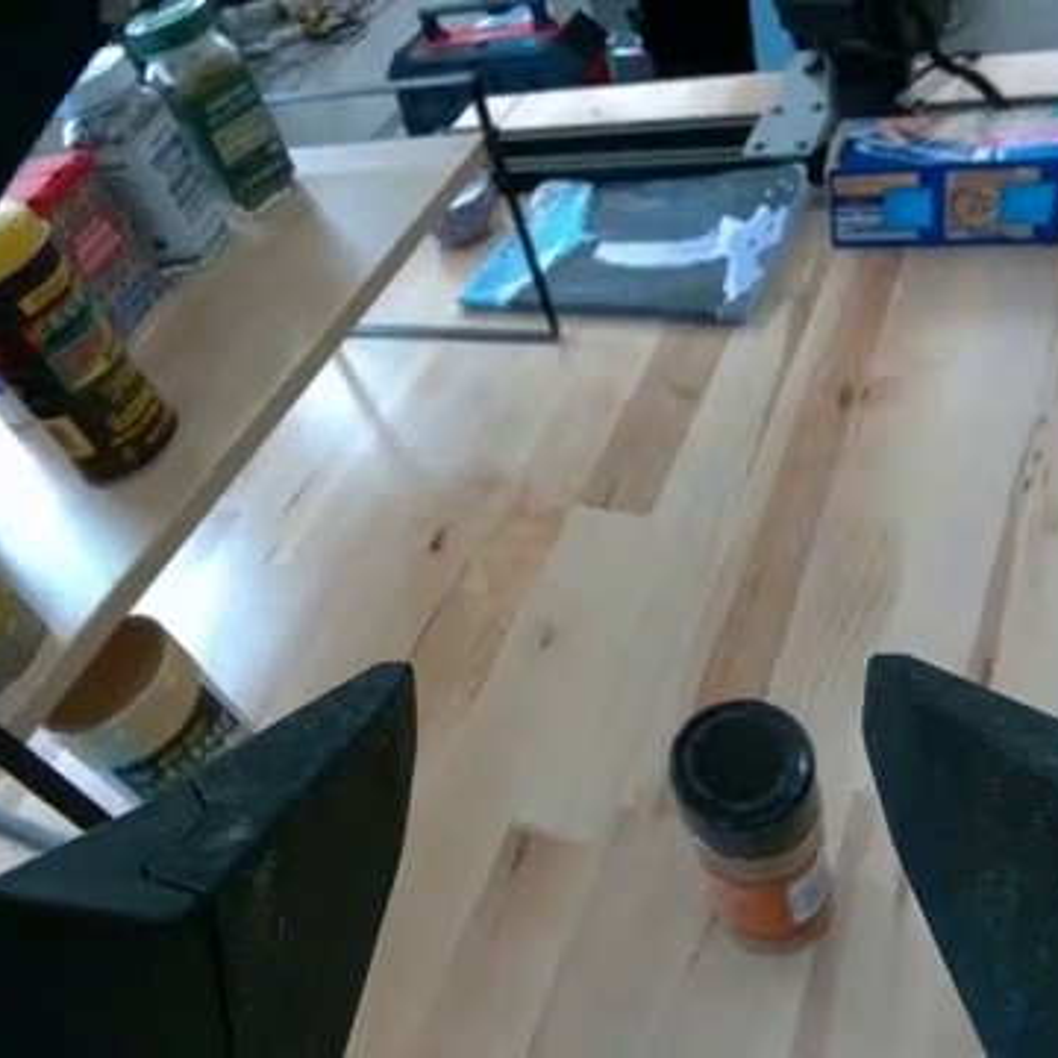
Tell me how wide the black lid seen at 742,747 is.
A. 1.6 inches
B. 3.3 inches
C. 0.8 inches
A
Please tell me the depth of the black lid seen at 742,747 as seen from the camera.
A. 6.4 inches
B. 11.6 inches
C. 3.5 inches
B
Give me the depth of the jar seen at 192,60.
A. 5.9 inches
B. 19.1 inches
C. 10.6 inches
B
